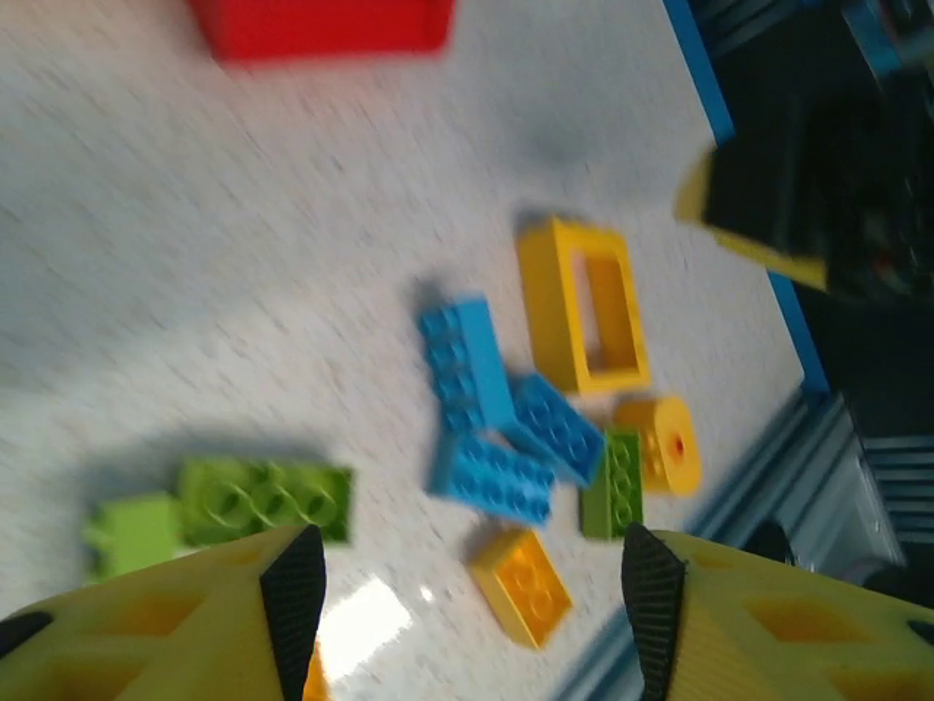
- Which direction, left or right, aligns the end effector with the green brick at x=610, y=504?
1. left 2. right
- 2
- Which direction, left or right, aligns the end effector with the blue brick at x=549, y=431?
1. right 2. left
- 1
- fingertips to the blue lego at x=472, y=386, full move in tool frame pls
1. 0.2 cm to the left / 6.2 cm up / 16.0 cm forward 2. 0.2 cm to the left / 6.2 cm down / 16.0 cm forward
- 2
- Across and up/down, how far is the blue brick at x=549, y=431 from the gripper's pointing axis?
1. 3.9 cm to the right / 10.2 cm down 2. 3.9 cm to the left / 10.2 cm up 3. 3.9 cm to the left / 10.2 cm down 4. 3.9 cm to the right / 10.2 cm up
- 1
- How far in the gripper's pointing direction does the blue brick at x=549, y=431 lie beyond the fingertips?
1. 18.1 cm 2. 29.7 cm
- 1
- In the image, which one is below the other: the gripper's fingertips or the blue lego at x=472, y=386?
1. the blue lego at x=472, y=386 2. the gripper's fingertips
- 2
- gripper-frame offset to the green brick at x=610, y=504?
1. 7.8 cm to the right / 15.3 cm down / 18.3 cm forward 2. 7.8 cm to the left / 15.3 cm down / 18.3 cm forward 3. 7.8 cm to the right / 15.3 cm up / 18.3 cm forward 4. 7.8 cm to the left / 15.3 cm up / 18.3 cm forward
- 1
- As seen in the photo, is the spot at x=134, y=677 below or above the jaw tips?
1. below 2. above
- 1
